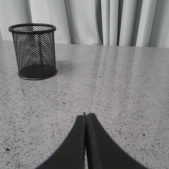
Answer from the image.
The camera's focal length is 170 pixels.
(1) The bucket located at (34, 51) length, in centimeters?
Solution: 12.2 cm or so.
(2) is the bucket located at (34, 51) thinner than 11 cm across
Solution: Yes.
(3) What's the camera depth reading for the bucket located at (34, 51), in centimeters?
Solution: I'd estimate 32.6 cm.
